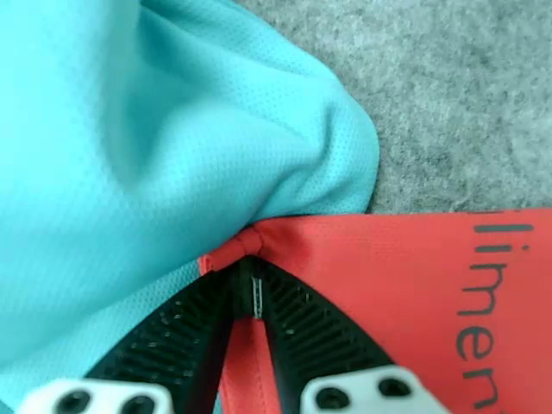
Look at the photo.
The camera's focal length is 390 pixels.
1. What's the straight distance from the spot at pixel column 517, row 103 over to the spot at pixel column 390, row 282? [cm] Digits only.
7.5
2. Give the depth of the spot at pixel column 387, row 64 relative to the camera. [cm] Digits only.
13.4
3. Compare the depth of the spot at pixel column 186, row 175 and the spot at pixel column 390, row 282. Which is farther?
spot at pixel column 390, row 282
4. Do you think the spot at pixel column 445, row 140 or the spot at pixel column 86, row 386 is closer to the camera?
spot at pixel column 86, row 386
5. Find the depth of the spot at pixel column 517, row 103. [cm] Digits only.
13.4
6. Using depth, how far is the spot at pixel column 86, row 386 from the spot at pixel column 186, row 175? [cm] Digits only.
5.3
